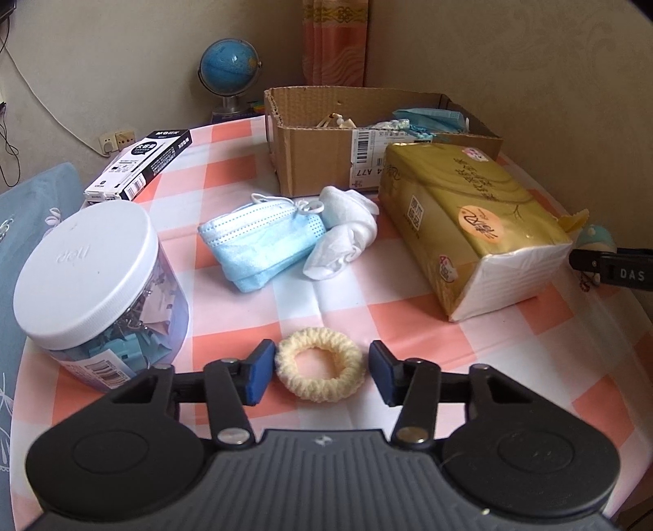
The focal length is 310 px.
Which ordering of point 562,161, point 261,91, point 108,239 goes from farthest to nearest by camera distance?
point 261,91, point 562,161, point 108,239

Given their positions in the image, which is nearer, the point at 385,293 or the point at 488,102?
the point at 385,293

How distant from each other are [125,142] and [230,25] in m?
0.642

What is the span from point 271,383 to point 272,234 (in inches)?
3.56

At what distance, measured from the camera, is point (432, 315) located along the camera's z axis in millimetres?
185

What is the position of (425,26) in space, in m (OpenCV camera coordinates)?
(0.208, -0.503, 0.439)

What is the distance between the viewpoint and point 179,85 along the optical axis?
0.917 m

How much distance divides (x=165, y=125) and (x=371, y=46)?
0.850 m

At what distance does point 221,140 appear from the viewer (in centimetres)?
35.5

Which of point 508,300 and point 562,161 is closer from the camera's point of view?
point 508,300

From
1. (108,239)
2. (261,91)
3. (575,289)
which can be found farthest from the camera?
(261,91)

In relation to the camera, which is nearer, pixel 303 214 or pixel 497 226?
pixel 497 226

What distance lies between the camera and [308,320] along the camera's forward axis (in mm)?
181

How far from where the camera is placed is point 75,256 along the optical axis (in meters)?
0.120

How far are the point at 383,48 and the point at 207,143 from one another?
0.577 metres

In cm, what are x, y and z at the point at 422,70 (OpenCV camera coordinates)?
(20.8, -42.7, 51.0)

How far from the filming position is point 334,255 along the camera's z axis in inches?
6.89

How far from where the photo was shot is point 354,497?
43 mm

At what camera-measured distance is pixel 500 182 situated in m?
0.189

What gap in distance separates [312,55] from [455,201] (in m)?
0.808

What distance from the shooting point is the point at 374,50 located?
2.152 ft

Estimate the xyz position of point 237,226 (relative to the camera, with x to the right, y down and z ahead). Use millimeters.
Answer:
(-52, -29, 178)

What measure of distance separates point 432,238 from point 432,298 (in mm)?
40
